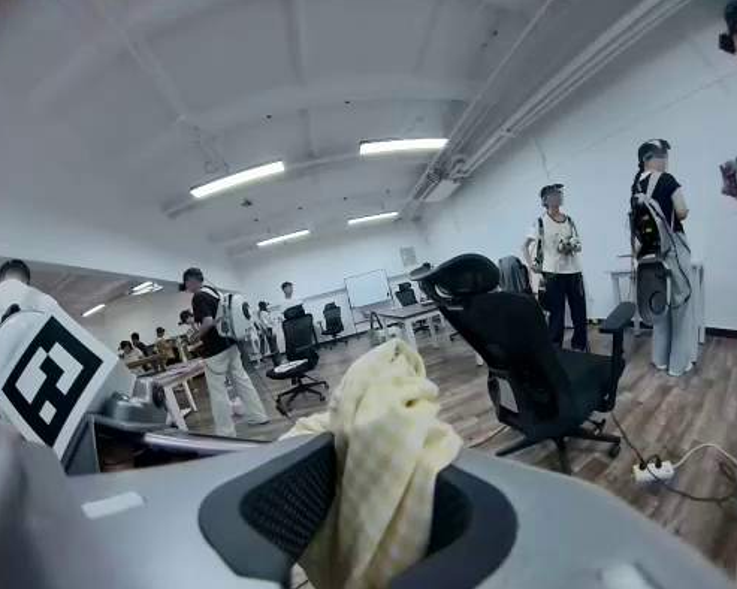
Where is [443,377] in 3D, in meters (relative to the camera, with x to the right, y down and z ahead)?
(0.789, 0.855, 2.189)

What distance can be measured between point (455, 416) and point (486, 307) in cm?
122.0

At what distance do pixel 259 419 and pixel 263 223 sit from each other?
4571 millimetres

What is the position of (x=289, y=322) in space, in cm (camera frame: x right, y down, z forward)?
(-102.2, 34.4, 278.9)

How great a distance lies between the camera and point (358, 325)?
19.447ft

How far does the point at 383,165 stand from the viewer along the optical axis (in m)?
3.899

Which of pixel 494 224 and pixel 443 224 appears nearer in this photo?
pixel 494 224

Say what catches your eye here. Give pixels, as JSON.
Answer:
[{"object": "garment", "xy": [375, 449]}]

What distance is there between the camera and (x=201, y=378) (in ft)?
12.944

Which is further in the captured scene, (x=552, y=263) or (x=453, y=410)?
(x=552, y=263)

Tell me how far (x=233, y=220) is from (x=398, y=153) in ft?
12.017

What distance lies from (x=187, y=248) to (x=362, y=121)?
388.6 cm

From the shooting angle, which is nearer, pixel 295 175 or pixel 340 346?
pixel 295 175

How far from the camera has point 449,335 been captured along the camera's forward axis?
384.1 cm

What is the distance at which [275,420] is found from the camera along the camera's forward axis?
1985 mm

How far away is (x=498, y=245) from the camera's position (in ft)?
12.776

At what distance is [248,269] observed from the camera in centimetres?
577.9

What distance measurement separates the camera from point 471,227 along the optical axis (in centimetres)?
454.0
